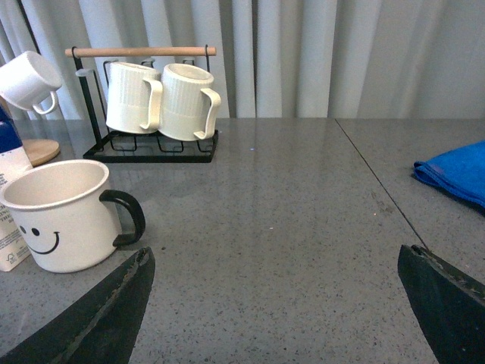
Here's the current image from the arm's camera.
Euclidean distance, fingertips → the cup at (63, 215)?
237 millimeters
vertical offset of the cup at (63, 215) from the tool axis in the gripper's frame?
87 millimeters down
